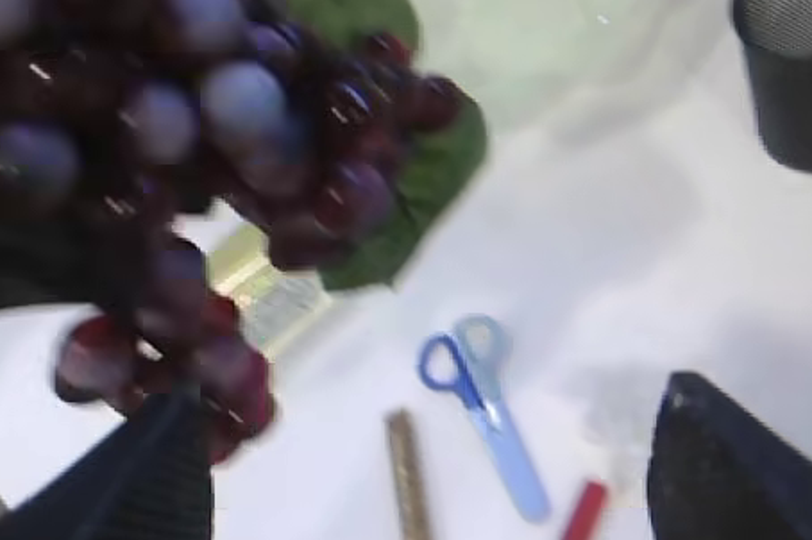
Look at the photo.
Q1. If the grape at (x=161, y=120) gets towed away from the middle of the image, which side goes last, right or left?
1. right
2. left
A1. 1. right

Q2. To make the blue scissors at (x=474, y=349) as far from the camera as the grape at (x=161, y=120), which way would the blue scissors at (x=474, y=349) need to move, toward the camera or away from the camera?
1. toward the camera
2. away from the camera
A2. 1. toward the camera

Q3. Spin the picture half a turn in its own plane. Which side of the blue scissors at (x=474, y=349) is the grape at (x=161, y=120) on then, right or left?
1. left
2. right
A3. 2. right

